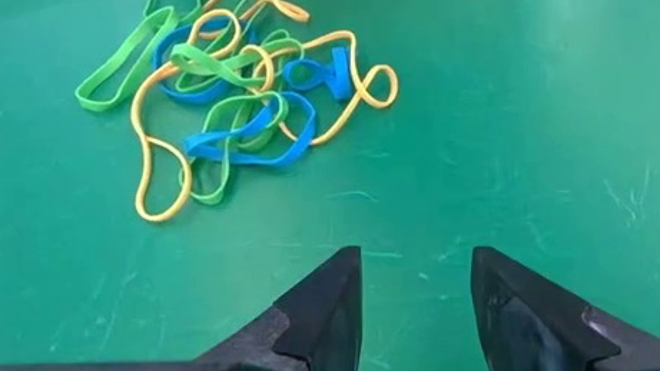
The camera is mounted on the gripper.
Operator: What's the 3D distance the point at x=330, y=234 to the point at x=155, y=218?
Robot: roughly 0.083 meters
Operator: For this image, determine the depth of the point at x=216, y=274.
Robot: roughly 0.206 meters
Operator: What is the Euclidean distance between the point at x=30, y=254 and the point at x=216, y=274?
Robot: roughly 0.093 meters
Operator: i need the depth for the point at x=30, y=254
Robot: roughly 0.228 meters
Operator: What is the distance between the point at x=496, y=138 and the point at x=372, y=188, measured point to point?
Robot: roughly 0.064 meters
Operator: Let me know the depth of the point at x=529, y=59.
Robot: roughly 0.237 meters
